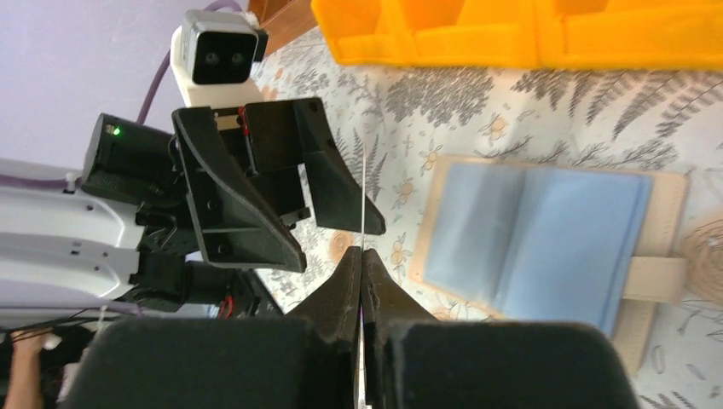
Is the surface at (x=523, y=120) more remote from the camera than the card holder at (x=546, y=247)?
Yep.
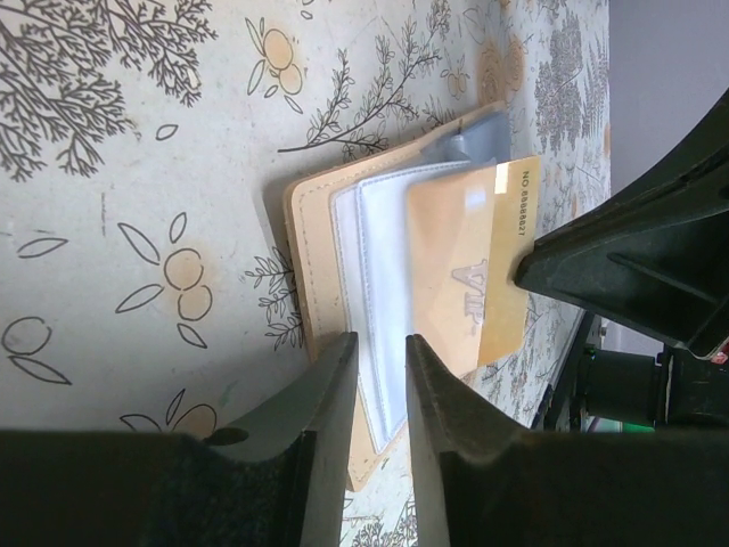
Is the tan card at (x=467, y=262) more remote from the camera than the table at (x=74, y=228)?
Yep.
